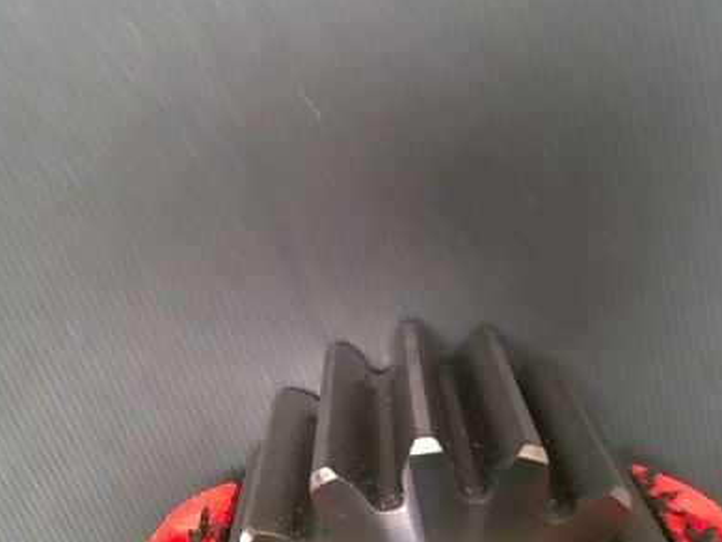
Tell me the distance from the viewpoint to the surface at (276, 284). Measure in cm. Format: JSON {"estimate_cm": 9.1}
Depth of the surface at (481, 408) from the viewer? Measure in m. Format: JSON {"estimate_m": 0.081}
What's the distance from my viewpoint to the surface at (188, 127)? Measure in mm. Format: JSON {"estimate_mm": 85}
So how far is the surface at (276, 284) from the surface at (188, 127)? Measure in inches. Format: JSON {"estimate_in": 0.8}
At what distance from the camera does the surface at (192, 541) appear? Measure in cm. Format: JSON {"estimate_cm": 8.0}
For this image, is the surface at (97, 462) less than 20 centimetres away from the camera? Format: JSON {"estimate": true}
